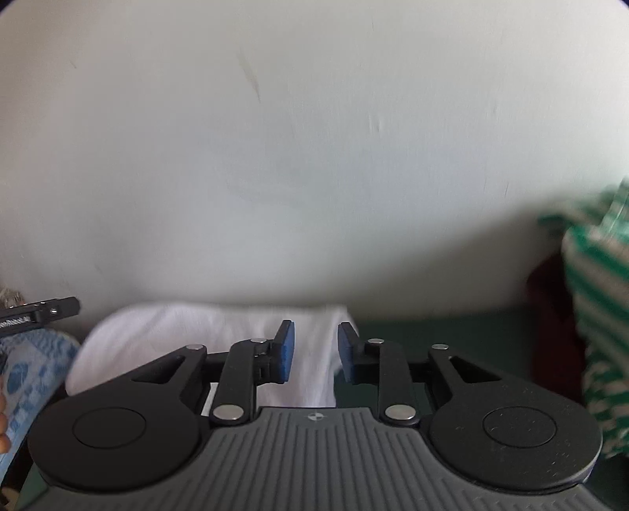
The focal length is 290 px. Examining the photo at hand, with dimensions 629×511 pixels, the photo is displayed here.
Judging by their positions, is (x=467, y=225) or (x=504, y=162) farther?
(x=467, y=225)

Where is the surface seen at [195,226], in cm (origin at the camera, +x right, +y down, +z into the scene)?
(-11.9, -3.1, 27.1)

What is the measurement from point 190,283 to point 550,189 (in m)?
0.37

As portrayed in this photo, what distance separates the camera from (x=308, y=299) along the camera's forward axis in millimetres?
288

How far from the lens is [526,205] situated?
193 millimetres

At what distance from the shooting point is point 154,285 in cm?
33.1

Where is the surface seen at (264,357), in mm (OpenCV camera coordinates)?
(-17, 33, 92)

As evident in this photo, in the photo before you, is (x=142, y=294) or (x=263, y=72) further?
(x=142, y=294)

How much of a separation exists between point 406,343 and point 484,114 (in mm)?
197

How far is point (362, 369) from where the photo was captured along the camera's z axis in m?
0.09

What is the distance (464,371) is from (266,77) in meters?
0.22

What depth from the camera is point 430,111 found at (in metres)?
0.18

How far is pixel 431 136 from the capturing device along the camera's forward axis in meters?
0.19

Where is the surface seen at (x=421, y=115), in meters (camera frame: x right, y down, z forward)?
(0.075, -0.101, 0.181)

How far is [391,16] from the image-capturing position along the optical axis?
146 mm

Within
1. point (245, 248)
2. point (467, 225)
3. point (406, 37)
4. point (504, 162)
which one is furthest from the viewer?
point (245, 248)

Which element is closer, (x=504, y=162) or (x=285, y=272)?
(x=504, y=162)

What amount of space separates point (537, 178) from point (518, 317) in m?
0.13

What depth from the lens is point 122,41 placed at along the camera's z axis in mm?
176

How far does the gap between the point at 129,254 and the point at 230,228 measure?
16.4cm

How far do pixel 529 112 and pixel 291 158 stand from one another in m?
0.19

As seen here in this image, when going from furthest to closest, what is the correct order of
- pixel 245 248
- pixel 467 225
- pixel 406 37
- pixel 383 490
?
pixel 245 248, pixel 467 225, pixel 406 37, pixel 383 490

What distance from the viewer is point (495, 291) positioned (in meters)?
0.24
